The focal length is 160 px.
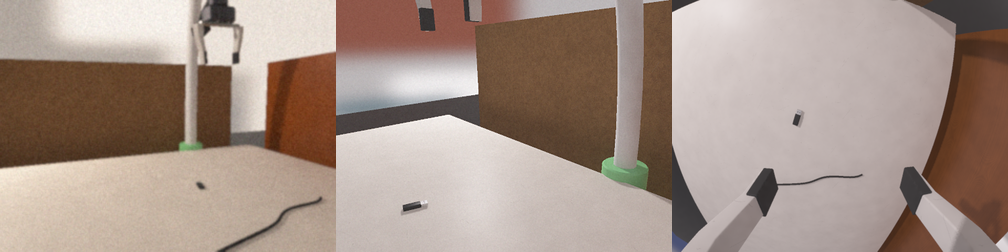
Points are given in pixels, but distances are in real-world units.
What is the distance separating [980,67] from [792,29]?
54.8 cm

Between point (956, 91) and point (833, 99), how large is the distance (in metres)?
0.436

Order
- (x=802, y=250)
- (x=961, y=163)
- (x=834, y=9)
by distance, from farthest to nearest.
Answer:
(x=802, y=250) > (x=961, y=163) > (x=834, y=9)

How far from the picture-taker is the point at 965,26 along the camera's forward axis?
91.9 centimetres

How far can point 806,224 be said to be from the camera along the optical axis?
0.538 metres

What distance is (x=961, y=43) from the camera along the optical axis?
15.33 inches

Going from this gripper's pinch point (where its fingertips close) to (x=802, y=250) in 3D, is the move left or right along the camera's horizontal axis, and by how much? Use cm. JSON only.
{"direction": "left", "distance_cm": 19.5}

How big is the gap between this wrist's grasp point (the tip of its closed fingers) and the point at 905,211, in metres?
0.758

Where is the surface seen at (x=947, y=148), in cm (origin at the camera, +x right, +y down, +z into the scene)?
(38.9, 8.0, 47.2)

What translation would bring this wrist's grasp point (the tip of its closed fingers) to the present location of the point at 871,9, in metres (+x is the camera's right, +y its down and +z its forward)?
(0.077, -0.323, 0.201)

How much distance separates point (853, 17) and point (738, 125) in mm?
420

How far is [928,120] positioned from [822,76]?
1.066 feet

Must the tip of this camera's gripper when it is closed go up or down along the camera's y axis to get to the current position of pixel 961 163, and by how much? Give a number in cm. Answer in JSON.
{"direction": "down", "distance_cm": 8.0}

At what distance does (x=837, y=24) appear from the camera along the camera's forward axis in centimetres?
31.9

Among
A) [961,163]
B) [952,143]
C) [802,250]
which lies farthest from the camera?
[802,250]

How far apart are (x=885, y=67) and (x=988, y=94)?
32.4 centimetres

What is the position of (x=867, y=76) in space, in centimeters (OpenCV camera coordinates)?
(6.8, -11.9, 36.7)

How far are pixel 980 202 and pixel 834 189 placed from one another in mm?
456

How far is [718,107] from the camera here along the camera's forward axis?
0.362 meters

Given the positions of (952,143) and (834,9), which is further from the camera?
(952,143)

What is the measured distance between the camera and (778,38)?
1.047 ft

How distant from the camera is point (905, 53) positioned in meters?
0.350

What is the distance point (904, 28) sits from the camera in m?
0.326

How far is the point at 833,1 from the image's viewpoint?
0.974ft

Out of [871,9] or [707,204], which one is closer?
[871,9]

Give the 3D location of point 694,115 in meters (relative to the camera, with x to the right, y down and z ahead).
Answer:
(-0.478, -0.035, 0.360)
